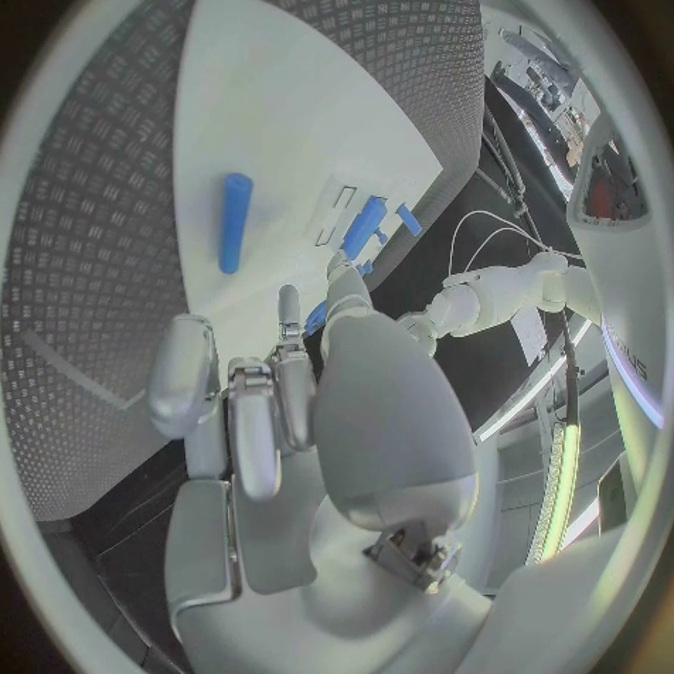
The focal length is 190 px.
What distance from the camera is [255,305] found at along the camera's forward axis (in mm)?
197

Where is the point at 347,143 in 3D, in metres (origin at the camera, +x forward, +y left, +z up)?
(0.112, -0.009, 0.112)

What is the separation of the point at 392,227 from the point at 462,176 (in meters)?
0.323

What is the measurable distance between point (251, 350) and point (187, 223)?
23.1 centimetres

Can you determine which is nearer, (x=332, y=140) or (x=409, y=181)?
(x=332, y=140)

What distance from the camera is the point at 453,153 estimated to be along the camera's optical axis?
247mm

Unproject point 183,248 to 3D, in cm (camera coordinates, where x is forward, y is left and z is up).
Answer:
(8.3, 8.7, 4.0)

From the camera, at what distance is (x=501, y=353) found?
35.07 inches

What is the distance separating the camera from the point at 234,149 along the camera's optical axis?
0.218 feet

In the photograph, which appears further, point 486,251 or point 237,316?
point 486,251

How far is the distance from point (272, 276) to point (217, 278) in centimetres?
6.5

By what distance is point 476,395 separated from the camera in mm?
970

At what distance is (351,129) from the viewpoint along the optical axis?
10.3 centimetres

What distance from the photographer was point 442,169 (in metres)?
0.272

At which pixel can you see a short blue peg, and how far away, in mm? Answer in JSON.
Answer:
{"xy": [234, 223], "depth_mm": 84}

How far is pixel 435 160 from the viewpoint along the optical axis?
22.6 cm

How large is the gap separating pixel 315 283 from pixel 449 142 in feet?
0.920

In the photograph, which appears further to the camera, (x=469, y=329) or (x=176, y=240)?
(x=469, y=329)
